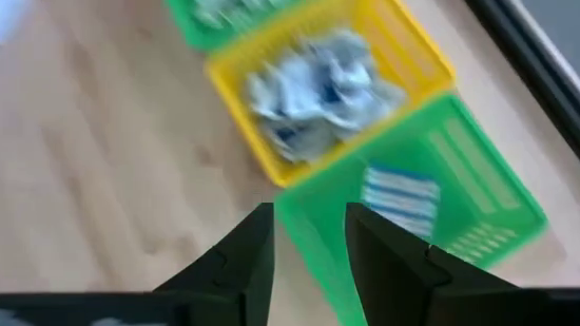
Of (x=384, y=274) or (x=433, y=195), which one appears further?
(x=433, y=195)

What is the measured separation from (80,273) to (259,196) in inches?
6.72

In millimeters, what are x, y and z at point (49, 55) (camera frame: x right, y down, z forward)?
(-237, -106, 328)

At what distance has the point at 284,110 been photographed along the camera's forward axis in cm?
26.6

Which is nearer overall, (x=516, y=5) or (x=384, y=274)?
(x=384, y=274)

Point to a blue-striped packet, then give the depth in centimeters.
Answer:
(401, 200), 28.6 centimeters

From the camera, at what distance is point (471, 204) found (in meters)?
0.280

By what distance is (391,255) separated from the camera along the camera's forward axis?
0.079 metres

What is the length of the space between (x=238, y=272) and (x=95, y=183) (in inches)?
11.52

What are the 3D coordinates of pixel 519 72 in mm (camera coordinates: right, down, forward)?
(198, -78, 296)

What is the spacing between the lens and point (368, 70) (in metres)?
0.277

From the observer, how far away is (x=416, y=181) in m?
0.287

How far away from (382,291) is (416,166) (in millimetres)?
224

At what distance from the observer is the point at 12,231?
0.992ft

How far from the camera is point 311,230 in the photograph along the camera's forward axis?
0.914 feet

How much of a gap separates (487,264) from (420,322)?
0.187 metres

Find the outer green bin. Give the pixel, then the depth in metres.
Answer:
[456, 175], 0.282 metres

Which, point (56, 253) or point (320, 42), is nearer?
point (320, 42)

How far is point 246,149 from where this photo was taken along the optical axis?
30.2 centimetres
